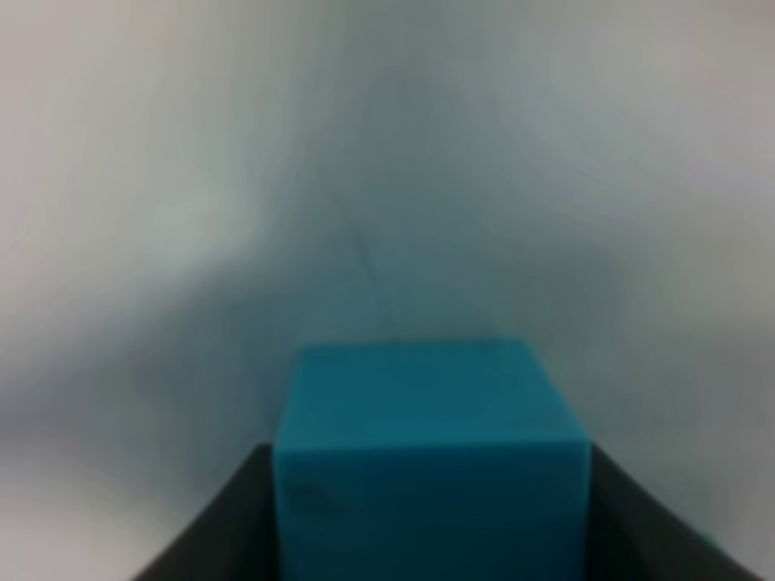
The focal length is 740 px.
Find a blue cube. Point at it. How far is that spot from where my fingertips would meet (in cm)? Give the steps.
Where the fingertips would meet: pixel (405, 475), depth: about 12.0 cm
Blue cube: pixel (431, 460), depth: about 9.9 cm
Ahead = object depth - fingertip depth = 9.9 - 12.0 = -2.1 cm
Right of the fingertips: about 0.3 cm
Down from the fingertips: about -0.7 cm
Total distance = sqrt(ahead^2 + right^2 + down^2) = sqrt((-2.1)^2 + 0.3^2 + (-0.7)^2) = 2.2 cm
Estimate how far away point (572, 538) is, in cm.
10.2
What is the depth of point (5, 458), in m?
0.125
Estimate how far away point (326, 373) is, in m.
0.120
